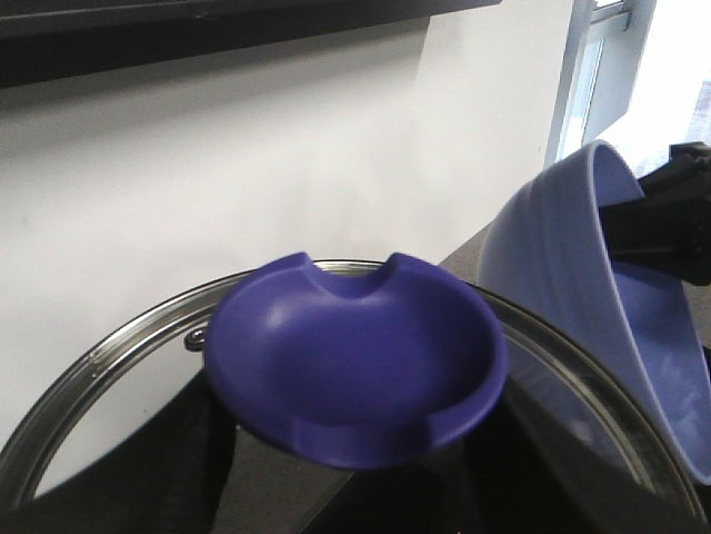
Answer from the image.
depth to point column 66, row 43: 19 centimetres
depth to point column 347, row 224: 48 centimetres
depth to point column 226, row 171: 35 centimetres
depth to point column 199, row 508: 9 centimetres
